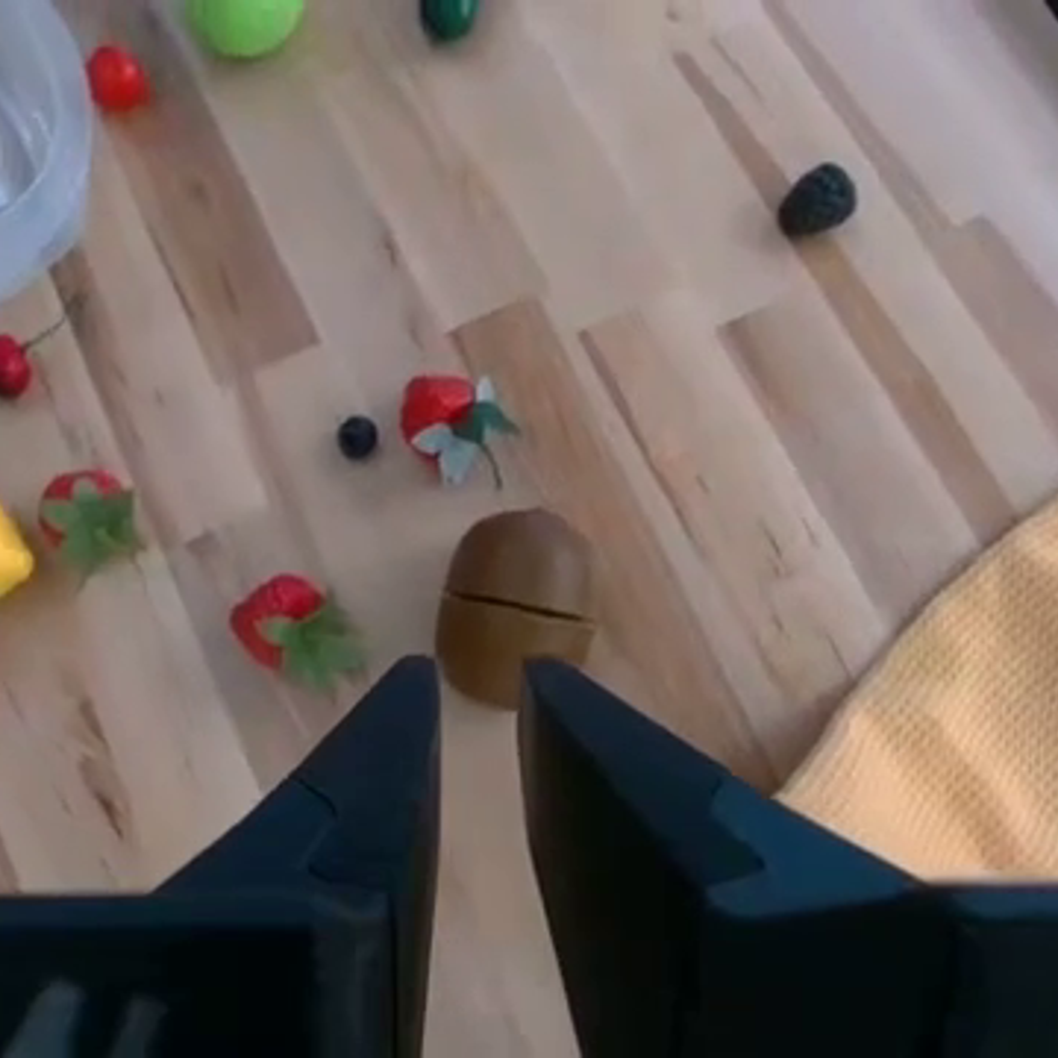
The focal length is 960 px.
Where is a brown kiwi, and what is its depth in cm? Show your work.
Position in the image: (518, 586)
Edges: (515, 512), (515, 706)
Size in pixels = 706 − 512 = 194 px
Actual size ≈ 6.2 cm
Depth = focal length × actual size / size in pixels = 960 × 6.2 / 194 = 30.7 cm
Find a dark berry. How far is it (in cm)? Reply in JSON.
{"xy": [821, 204], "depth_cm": 35.2}
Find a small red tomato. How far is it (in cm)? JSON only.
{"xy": [116, 72], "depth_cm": 38.5}
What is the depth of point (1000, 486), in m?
0.340
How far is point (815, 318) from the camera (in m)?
0.361
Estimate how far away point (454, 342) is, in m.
0.368
